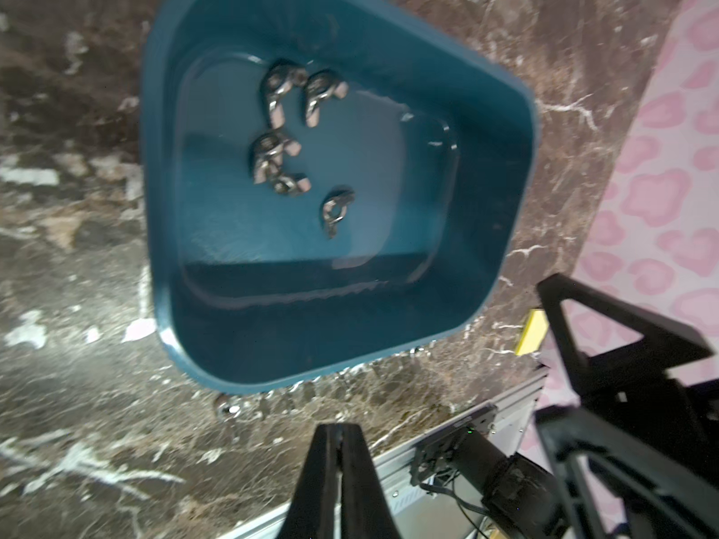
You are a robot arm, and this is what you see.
Q: What is the distance between the point at (681,162) and the point at (56,229), measured point to point? Use centimetres.
A: Approx. 77.5 centimetres.
Q: Give me the depth of the point at (439,397). Use centimetres.
A: Approx. 40.9 centimetres.
Q: Straight-line distance, the point at (668,257) to the point at (522,323)? Use centimetres.
A: Approx. 28.0 centimetres.
Q: Judging from the image, how far is the point at (478,165) from the point at (439,397)? Use centimetres.
A: Approx. 28.4 centimetres.
Q: Tell me the distance from the camera to the point at (56,229). Use centimetres.
A: Approx. 12.8 centimetres.
Q: As seen in the photo, which lies farther from the camera: the point at (478,165) or the point at (681,162)?
A: The point at (681,162).
Q: Please determine whether the point at (237,187) is closer to the camera than the point at (522,323). True or false?
A: True.
Q: Depth of the point at (668,257) from the viewer? Use centimetres.
A: Approx. 54.2 centimetres.
